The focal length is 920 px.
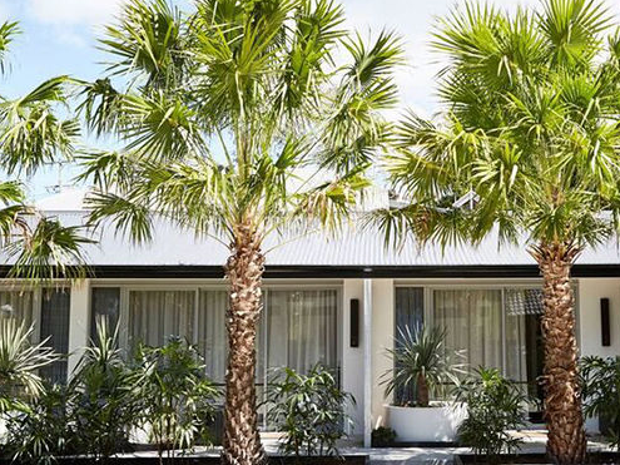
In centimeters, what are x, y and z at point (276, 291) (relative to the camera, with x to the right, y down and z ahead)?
(-51, 90, 1442)

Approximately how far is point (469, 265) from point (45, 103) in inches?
230

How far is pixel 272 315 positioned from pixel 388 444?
9.50 ft

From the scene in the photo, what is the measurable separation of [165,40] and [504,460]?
18.9ft

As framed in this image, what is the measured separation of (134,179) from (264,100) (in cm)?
162

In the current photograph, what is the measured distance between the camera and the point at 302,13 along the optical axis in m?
9.63

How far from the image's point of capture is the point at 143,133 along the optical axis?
30.9ft

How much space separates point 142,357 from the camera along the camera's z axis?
10.5 metres

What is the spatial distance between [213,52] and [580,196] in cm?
391

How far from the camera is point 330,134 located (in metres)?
9.77

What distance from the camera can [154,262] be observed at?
42.8 ft

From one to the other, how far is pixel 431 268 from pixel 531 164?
138 inches

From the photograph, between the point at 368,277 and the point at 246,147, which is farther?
the point at 368,277

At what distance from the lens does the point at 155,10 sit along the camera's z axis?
9.62m

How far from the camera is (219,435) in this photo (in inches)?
506

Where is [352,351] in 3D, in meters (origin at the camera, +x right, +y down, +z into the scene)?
(0.65, 1.78, 13.93)

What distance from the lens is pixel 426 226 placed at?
997cm

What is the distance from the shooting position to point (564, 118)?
8.98m

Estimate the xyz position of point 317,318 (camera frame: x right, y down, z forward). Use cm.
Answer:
(13, 133, 1439)

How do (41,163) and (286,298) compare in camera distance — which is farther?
(286,298)

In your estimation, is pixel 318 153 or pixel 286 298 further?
pixel 286 298
